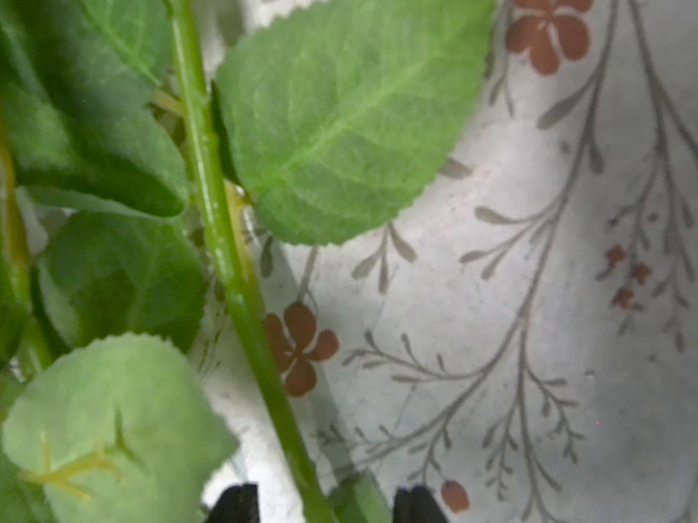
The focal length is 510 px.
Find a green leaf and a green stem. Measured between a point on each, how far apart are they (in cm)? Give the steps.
Green leaf: at (349, 90), depth ~ 7.6 cm
Green stem: at (239, 283), depth ~ 9.1 cm
Gap across the image ~ 3.4 cm
Depth gap = 9.1 - 7.6 = 1.5 cm
Distance = sqrt(gap across the image**2 + depth gap**2) = sqrt(3.4**2 + 1.5**2) = 3.7 cm
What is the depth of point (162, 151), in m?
0.089
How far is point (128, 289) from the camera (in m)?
0.095
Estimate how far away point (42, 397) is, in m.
0.082
